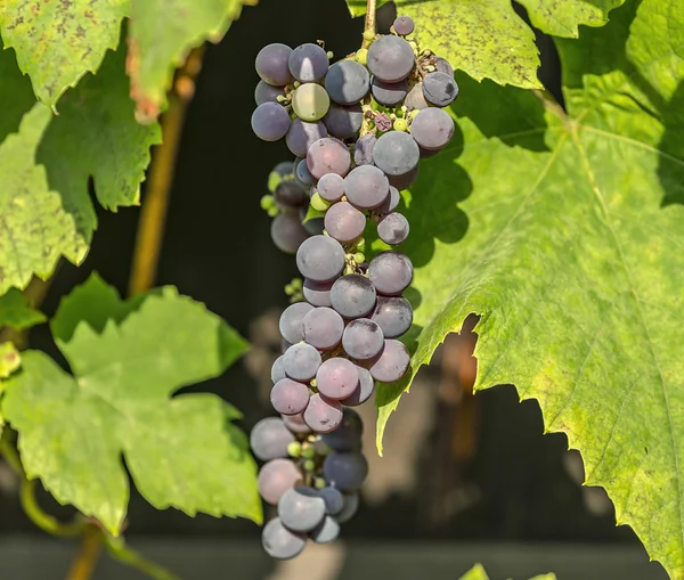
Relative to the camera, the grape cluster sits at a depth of 412 millimetres.
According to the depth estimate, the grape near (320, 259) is 410 millimetres from the camera.
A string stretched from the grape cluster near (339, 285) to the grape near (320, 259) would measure 10 millimetres.
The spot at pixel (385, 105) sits 419 millimetres from the camera.
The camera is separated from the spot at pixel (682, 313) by 474 millimetres.
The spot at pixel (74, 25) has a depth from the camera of 441 millimetres.
